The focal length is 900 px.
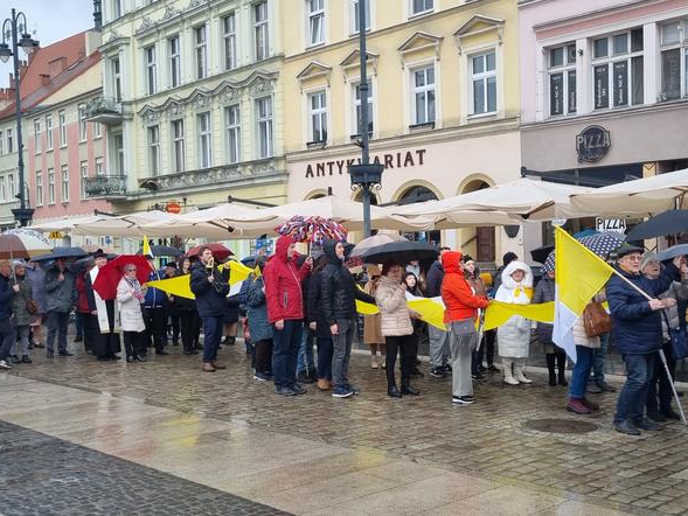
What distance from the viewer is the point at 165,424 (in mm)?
9540

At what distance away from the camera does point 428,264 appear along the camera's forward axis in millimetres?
17093

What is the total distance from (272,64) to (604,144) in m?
14.3

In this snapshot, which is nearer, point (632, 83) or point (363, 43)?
point (363, 43)

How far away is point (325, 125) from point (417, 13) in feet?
18.3

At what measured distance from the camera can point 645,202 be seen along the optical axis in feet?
43.5

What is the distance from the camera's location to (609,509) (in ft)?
20.0

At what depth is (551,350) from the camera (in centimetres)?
1120

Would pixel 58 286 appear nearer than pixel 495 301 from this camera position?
No

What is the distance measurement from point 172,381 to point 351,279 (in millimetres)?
3503

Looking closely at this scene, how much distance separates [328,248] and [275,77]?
74.1ft

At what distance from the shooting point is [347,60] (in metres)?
29.3

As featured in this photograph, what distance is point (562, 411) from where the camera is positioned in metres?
9.68

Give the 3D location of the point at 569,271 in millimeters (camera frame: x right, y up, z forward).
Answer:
(2214, -132, 8874)

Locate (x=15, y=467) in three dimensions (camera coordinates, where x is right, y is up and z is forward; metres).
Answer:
(-2.85, -1.82, 7.85)

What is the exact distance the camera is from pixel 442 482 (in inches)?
272

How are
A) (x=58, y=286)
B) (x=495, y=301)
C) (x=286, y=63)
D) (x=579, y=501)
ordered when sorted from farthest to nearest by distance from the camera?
(x=286, y=63), (x=58, y=286), (x=495, y=301), (x=579, y=501)

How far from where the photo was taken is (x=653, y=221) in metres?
10.7

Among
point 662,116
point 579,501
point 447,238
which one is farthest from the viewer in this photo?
point 447,238

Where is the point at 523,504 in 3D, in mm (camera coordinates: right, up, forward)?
(1248, -1714, 6269)

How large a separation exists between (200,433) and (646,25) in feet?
54.4

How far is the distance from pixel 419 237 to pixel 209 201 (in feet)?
39.8
